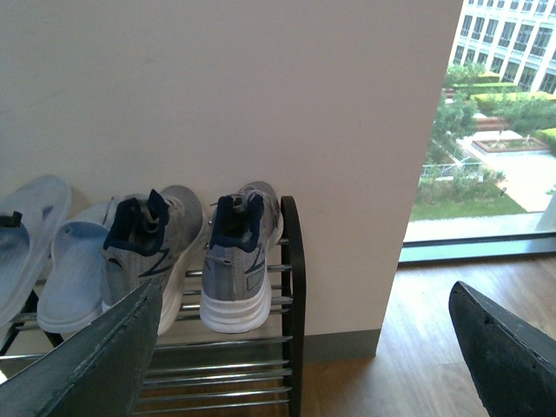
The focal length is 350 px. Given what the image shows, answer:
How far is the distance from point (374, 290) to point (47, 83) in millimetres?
754

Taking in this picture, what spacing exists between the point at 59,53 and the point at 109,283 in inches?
13.10

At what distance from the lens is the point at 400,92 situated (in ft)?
1.817

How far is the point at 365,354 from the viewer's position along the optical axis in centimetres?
94.5

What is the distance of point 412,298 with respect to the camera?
111.1cm

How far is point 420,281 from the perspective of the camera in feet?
3.857

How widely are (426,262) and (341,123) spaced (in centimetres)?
87.2

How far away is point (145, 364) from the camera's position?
0.296ft

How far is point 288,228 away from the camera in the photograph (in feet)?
1.713

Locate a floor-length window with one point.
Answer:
(495, 130)

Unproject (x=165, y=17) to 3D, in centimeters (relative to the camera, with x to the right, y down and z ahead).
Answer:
(-15.5, -26.7, 47.0)

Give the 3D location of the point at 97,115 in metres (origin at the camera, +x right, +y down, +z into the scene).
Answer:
(-0.278, -0.149, 0.528)

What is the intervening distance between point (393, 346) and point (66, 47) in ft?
3.275

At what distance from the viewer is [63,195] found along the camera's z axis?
1.804 feet

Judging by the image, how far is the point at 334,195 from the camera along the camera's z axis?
637 millimetres

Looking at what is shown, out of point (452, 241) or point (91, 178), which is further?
point (452, 241)

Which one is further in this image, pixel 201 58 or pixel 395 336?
pixel 395 336

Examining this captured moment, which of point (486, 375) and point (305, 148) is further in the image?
point (305, 148)
